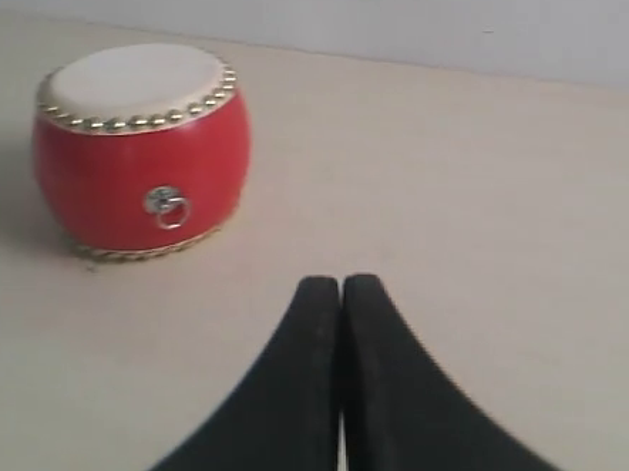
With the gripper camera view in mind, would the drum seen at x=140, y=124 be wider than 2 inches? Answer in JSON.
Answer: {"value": true}
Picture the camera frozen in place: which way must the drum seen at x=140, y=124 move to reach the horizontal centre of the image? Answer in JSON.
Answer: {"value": "right"}
